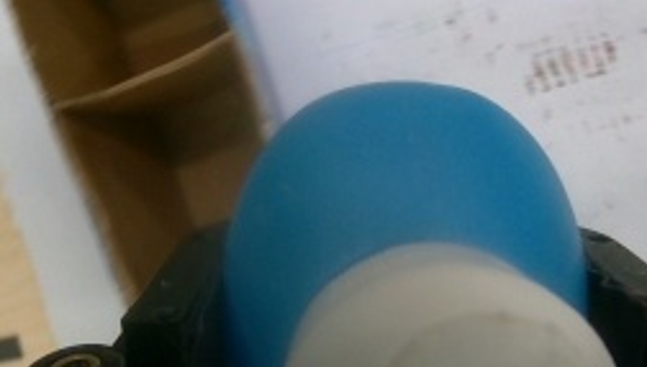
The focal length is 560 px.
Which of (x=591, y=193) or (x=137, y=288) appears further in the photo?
(x=591, y=193)

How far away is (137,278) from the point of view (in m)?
0.296

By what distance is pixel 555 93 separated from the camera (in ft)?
1.407

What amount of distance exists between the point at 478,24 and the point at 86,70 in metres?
0.278

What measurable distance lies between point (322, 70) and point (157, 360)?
378mm

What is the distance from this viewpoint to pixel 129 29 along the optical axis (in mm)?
428

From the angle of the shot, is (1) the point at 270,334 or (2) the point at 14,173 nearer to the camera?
(1) the point at 270,334

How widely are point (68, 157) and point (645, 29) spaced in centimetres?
41.2

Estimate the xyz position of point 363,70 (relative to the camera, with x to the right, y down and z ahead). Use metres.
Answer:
(0.031, -0.085, 0.432)

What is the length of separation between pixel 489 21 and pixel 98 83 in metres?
0.280

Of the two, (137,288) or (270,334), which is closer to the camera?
(270,334)

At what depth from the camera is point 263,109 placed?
27.4 cm

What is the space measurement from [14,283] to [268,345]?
1.553 feet

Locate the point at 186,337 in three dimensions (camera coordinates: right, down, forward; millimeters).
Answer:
(-18, 20, 71)

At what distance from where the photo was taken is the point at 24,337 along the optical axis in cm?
47.4

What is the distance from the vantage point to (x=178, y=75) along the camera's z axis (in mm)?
284

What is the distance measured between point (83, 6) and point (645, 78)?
1.336 feet

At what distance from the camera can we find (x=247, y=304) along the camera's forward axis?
80 millimetres

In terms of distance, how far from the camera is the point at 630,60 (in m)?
0.426

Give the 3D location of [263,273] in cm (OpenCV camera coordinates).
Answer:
(-0.9, 1.3, 7.9)

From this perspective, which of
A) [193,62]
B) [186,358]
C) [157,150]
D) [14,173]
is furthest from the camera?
[14,173]

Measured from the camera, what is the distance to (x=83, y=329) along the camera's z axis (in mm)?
472

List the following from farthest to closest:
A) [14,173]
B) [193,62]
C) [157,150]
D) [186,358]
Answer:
[14,173]
[157,150]
[193,62]
[186,358]
